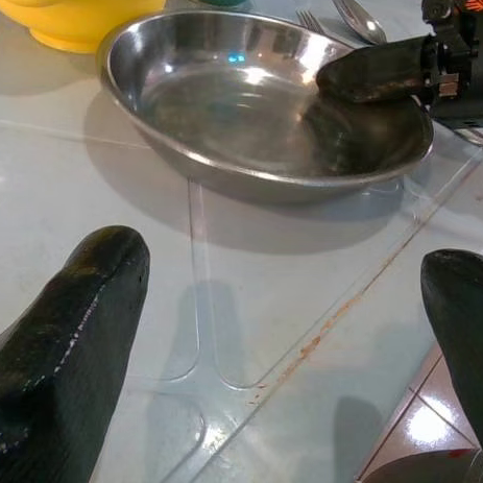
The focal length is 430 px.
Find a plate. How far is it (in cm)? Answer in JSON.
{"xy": [264, 107], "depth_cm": 24.4}
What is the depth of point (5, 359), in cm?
5.8
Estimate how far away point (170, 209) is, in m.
0.17
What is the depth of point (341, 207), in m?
0.20
